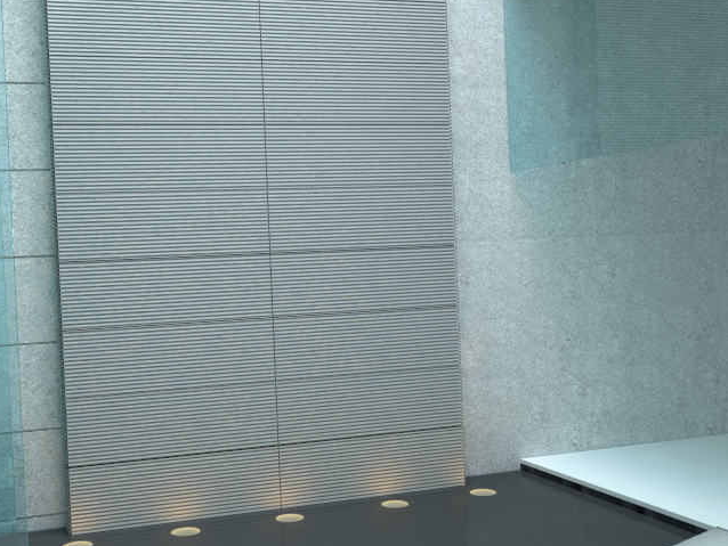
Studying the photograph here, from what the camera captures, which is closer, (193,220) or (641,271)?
(193,220)

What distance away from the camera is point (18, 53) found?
15.1 ft

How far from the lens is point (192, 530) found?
455cm

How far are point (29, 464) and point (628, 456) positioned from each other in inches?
123

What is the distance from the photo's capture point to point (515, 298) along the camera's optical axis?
5.57 meters

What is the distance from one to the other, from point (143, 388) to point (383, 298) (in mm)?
1272

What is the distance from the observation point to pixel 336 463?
4.98m

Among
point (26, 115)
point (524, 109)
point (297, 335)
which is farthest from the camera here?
point (524, 109)

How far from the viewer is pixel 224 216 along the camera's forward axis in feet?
15.7

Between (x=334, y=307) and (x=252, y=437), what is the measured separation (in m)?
0.75

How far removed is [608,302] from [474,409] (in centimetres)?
102

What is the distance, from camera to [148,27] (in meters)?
4.63

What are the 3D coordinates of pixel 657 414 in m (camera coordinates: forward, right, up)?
(5.92, 1.69, -0.81)

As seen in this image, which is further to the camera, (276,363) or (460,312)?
(460,312)

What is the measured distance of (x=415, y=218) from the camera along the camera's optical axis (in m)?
5.13

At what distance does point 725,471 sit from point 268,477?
2273 mm

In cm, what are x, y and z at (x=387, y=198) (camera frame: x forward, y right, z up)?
(509, 12, 37)

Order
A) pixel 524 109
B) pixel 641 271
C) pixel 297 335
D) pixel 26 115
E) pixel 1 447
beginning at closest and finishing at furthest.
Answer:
1. pixel 1 447
2. pixel 26 115
3. pixel 297 335
4. pixel 524 109
5. pixel 641 271

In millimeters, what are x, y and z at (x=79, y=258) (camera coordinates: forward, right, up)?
(4534, -1293, 67)

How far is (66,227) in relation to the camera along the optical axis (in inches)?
178

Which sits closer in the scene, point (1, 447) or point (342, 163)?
point (1, 447)

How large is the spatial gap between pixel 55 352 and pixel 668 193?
11.6 feet

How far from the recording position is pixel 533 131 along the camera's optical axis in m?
5.32
